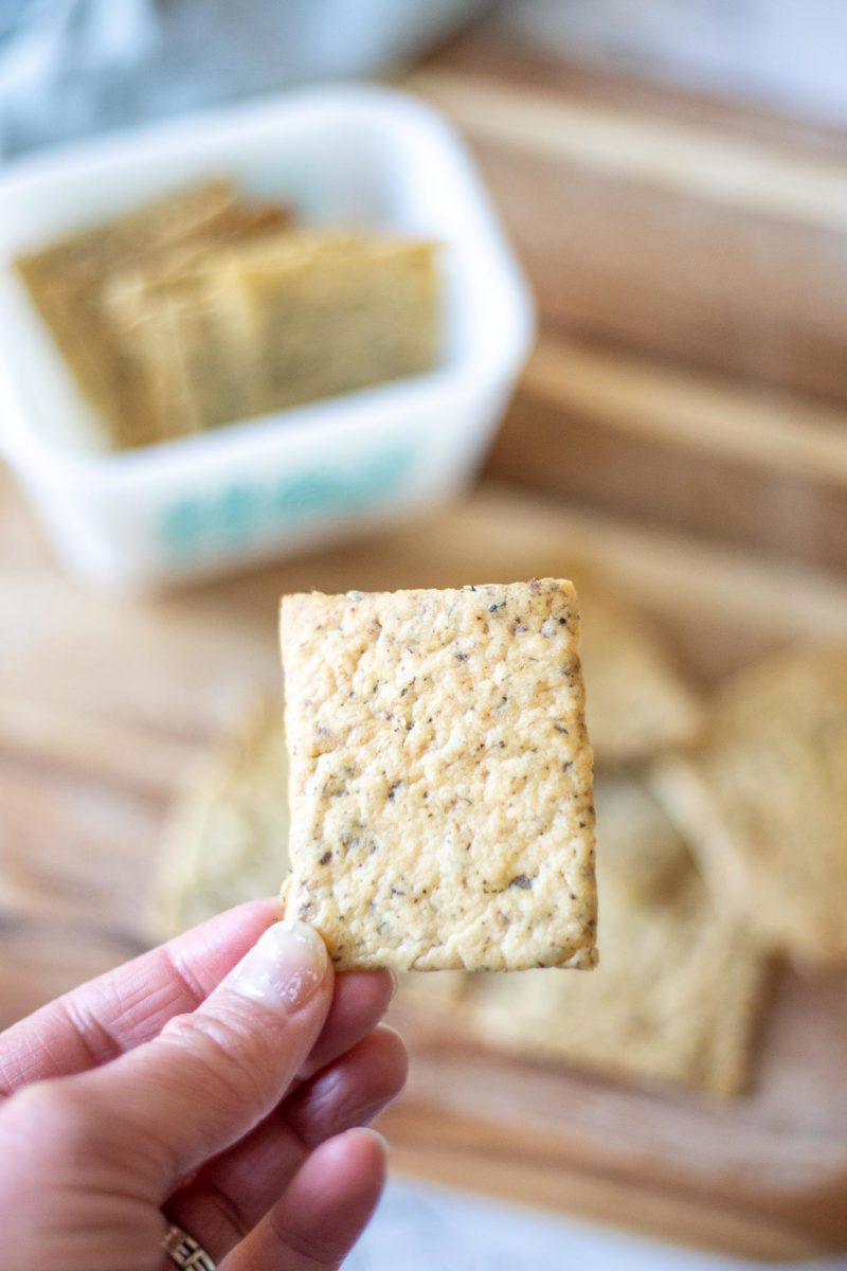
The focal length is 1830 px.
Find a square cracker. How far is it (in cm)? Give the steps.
Location: (442, 776)
Edges: (412, 593), (469, 967)
Size in pixels = sqrt((469 - 412)**2 + (967 - 593)**2) = 378 px
Actual size ~ 5.2 cm
Depth = focal length * actual size / size in pixels = 1830 * 5.2 / 378 = 25.2 cm
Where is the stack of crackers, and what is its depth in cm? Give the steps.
Location: (230, 310)
Edges: (43, 318), (435, 303)
Size in pixels = sqrt((435 - 43)**2 + (318 - 303)**2) = 392 px
Actual size ~ 7.8 cm
Depth = focal length * actual size / size in pixels = 1830 * 7.8 / 392 = 36.4 cm
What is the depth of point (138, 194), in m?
0.383
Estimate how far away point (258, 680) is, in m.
0.397
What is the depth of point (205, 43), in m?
0.399
